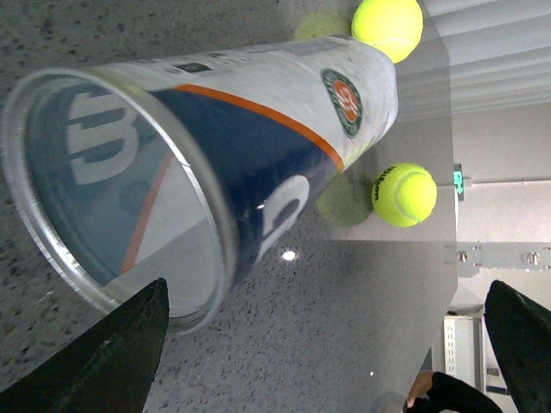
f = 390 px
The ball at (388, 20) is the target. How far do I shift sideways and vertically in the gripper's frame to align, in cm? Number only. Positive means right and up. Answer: (8.3, 4.8)
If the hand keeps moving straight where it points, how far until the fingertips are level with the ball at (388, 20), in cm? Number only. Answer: 31.1
